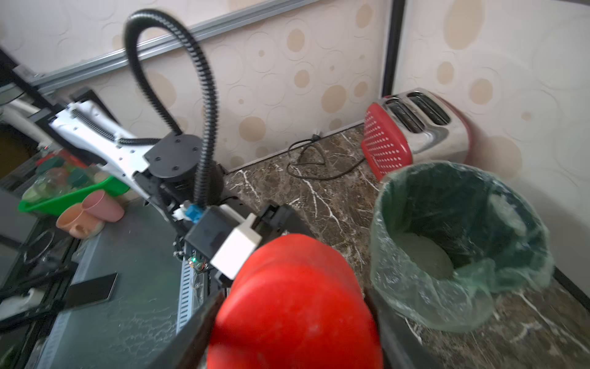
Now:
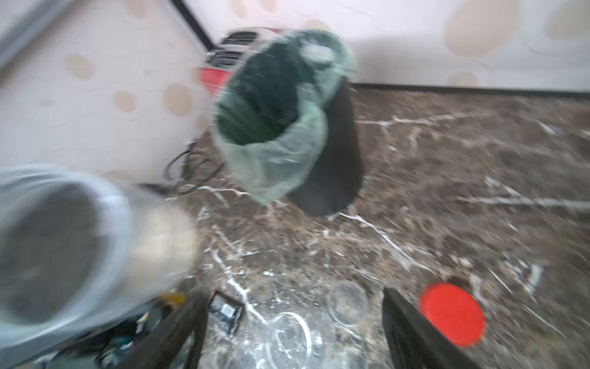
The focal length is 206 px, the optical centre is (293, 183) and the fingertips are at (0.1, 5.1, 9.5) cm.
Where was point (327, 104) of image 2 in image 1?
[495, 292]
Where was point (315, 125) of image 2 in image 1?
[476, 304]
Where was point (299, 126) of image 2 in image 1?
[460, 290]
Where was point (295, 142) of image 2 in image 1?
[452, 304]
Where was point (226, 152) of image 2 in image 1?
[381, 238]
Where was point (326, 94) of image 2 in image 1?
[502, 287]
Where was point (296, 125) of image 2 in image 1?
[457, 285]
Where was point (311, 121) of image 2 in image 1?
[474, 295]
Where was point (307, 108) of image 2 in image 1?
[476, 278]
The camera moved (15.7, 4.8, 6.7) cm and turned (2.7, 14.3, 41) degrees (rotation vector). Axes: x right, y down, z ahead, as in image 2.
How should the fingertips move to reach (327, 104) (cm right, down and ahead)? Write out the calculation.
In image 1: (495, 292)
Lens distortion: small
Without the rotation = (495, 292) rotated by (-2.7, -14.3, -41) degrees = (435, 166)
Disparity in x = 435 - 327 = 108 px
Pixels from centre = 435 - 293 = 142 px
Depth = (focal length × move right - pixels from centre × move ahead) / disparity = (206 × 15.7 - 142 × 6.7) / 108 = (3234.2 - 951.4) / 108 = 2282.8 / 108 = 21.1 cm
Right of the camera ≈ 3.4 cm
Down from the camera ≈ -7.5 cm
From the fingertips = (right, down, depth) - fingertips = (3.4, -7.5, 21.1) - (0.1, 5.1, 9.5) = (3.3, -12.6, 11.6) cm
If I closed now, would that point be between the fingertips? no
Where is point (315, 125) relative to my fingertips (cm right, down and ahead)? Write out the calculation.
In image 1: (476, 304)
Lens distortion: small
Without the rotation = (476, 304) rotated by (-2.7, -14.3, -41) degrees = (433, 183)
Disparity in x = 433 - 315 = 118 px
Pixels from centre = 433 - 293 = 140 px
Depth = (focal length × move right - pixels from centre × move ahead) / disparity = (206 × 15.7 - 140 × 6.7) / 118 = (3234.2 - 938) / 118 = 2296.2 / 118 = 19.5 cm
Right of the camera ≈ 2.0 cm
Down from the camera ≈ -5.0 cm
From the fingertips = (right, down, depth) - fingertips = (2.0, -5.0, 19.5) - (0.1, 5.1, 9.5) = (1.9, -10.1, 10.0) cm
If I closed now, would that point be between the fingertips? no
